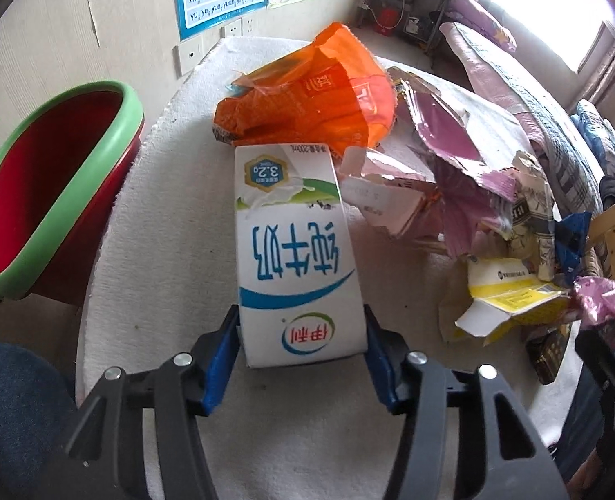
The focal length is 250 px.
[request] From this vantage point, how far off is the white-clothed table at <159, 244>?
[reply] I'd say 134 millimeters.
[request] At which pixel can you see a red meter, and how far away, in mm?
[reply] I can't spot any red meter.
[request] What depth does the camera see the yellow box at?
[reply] Approximately 118 millimeters.
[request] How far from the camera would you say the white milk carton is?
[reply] I'd estimate 105 millimeters.
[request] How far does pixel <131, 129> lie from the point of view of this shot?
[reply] That's 139 millimeters.
